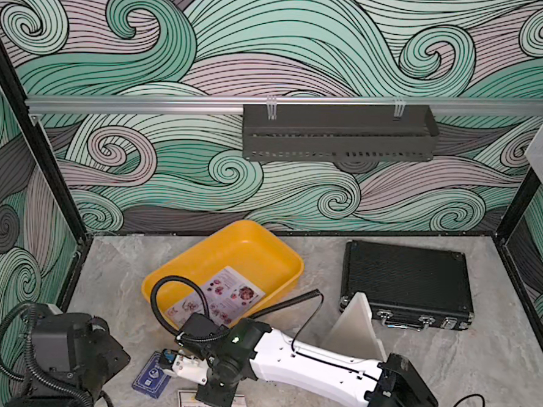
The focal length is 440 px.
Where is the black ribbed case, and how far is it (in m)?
(368, 266), 1.068 m
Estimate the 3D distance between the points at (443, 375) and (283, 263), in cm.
45.5
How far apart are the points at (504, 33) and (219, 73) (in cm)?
57.8
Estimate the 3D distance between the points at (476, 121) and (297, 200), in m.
0.467
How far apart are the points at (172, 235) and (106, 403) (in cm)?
69.6
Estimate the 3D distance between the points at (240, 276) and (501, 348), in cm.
63.6
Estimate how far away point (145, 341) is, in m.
1.020
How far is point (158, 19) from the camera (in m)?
0.853
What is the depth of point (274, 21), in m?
0.862
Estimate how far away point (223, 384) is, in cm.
74.8
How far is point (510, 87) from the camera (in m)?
0.960
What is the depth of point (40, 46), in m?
0.890
